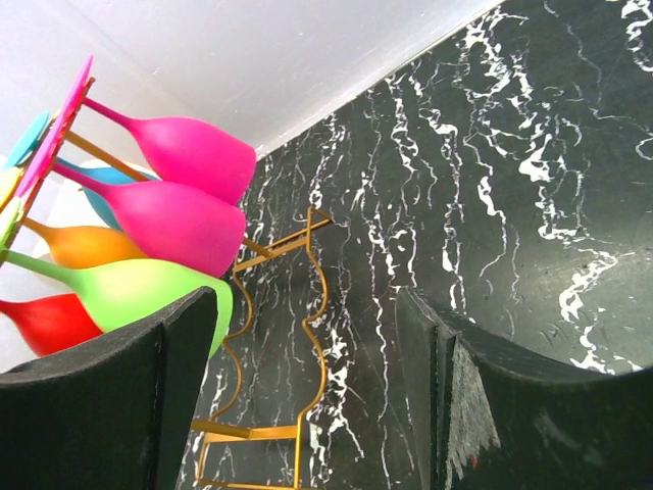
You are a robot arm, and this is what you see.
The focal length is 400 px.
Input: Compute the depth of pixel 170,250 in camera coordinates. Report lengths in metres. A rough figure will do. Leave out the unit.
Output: 0.35
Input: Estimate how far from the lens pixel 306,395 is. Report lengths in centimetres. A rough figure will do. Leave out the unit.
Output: 47
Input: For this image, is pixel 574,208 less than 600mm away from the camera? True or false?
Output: true
